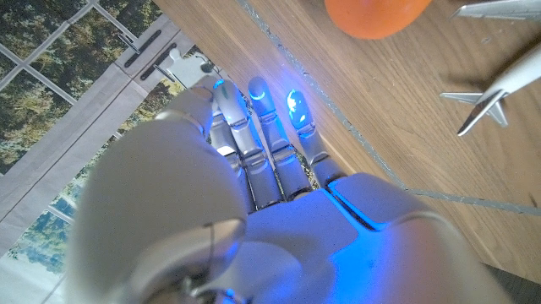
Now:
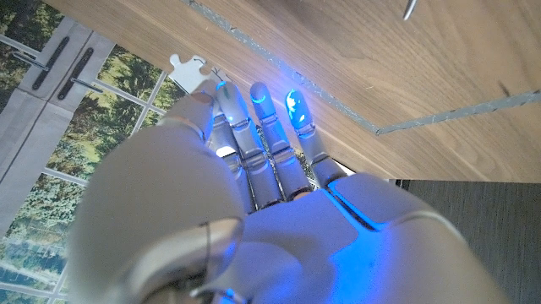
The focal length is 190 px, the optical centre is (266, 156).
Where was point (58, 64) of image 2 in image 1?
[148, 51]
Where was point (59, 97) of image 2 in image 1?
[141, 78]
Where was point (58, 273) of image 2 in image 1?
hidden
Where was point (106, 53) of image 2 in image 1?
[185, 50]
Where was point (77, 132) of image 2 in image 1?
[147, 109]
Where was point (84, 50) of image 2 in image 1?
[169, 44]
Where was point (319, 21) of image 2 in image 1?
[383, 96]
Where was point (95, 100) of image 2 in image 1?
[167, 87]
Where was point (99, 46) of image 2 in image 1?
[181, 44]
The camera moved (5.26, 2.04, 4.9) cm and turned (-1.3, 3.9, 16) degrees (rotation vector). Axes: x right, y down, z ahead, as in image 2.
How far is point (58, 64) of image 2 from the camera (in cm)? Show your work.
Match in image 1: (148, 51)
Lens distortion: small, but non-square pixels can throw off triangulation
Estimated depth: about 40.7 cm
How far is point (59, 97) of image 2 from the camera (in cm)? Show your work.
Match in image 1: (141, 78)
Lens distortion: small, but non-square pixels can throw off triangulation
Estimated depth: about 40.2 cm
